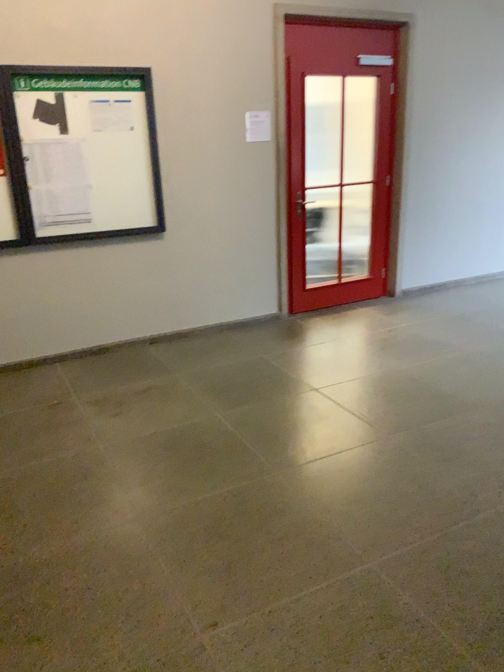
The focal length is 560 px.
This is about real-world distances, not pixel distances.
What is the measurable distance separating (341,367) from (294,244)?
4.62 ft

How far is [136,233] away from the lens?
4.14m

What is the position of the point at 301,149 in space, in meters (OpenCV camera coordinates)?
(0.43, -1.50, 4.66)

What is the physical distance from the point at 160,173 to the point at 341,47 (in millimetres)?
1881

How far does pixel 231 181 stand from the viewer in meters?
4.41

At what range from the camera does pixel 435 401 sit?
10.8ft

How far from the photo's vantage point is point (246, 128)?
4.34 m

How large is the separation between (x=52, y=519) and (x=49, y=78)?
2771mm

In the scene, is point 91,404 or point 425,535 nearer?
point 425,535

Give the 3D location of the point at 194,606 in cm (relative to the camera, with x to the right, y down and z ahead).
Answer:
(-19, 94, 189)

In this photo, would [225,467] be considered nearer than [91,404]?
Yes

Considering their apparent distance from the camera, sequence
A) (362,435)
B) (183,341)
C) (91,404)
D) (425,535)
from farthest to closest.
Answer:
(183,341) > (91,404) > (362,435) > (425,535)

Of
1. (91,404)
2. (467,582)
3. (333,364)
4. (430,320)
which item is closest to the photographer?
(467,582)

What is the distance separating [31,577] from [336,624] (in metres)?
1.11

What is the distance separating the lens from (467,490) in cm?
246

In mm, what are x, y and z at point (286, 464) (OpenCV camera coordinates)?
(172, 663, 2717)

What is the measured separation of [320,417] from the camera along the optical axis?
3.17 meters

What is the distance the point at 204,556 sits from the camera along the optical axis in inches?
83.2

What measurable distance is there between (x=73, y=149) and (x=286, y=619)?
322 centimetres

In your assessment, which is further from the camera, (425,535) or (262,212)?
(262,212)

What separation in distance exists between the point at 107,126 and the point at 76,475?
2.43 metres

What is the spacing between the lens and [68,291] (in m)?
4.05

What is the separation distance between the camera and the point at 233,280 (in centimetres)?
465
